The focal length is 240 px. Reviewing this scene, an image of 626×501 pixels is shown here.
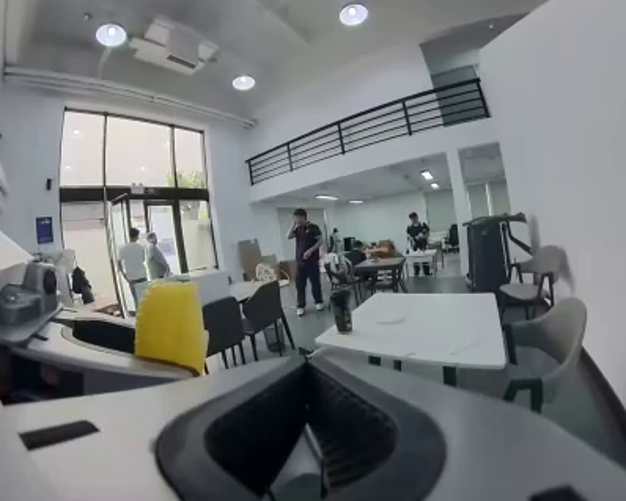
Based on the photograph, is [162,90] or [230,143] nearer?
[162,90]

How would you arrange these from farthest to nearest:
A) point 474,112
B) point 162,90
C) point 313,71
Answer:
1. point 313,71
2. point 162,90
3. point 474,112

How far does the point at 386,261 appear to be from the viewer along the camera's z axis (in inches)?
127.82

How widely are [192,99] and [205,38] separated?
69.47 inches

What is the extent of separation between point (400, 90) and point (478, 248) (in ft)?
12.165

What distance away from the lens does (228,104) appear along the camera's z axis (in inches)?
230.12

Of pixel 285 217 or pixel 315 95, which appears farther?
pixel 285 217

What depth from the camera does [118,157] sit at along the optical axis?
13.299ft

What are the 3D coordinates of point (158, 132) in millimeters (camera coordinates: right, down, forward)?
(-3771, -2879, 4784)

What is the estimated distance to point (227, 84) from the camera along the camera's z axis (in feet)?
18.361

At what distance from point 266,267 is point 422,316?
304.9cm

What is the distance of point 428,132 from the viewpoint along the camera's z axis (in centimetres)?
394.6

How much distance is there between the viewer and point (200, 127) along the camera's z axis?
5551 millimetres

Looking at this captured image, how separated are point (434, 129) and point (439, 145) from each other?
0.317 metres

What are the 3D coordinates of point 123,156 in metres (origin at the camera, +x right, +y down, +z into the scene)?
(-4.150, -2.063, 4.134)

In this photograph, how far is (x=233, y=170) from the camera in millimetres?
6344

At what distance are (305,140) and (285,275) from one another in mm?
4106

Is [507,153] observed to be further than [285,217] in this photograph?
No

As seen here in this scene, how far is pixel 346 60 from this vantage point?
14.989 feet

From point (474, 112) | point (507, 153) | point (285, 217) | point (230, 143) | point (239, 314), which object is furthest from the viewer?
point (285, 217)

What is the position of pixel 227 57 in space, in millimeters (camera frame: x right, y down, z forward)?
(-2051, -4704, 4584)

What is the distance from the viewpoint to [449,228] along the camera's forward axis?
7812 millimetres

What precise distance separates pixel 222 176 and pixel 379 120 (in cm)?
422.8
